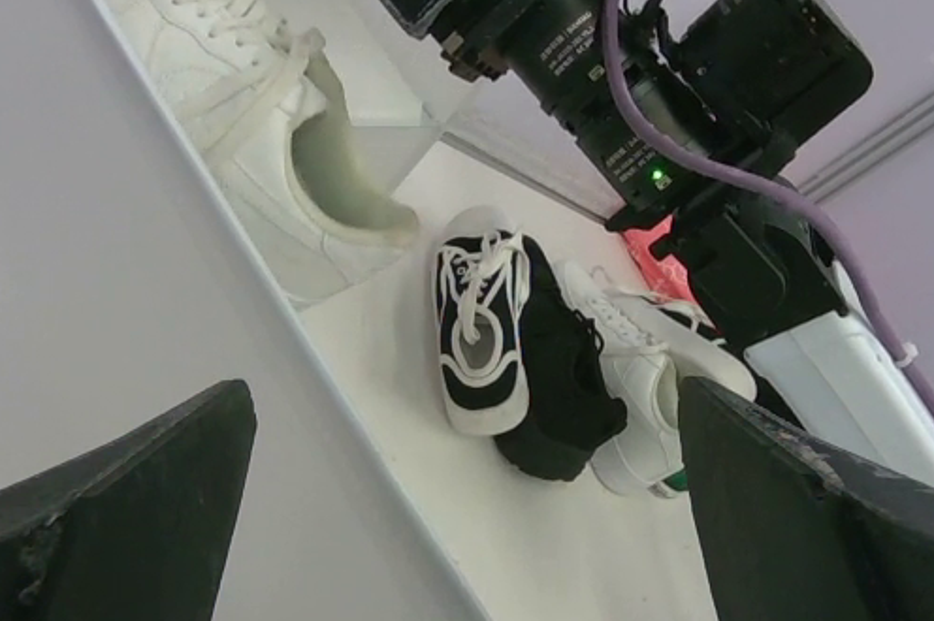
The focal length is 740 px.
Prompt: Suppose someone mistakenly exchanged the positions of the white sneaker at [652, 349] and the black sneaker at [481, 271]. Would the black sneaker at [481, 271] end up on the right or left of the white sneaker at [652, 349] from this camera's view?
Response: right

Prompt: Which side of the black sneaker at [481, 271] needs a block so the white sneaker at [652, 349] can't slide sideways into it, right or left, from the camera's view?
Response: right

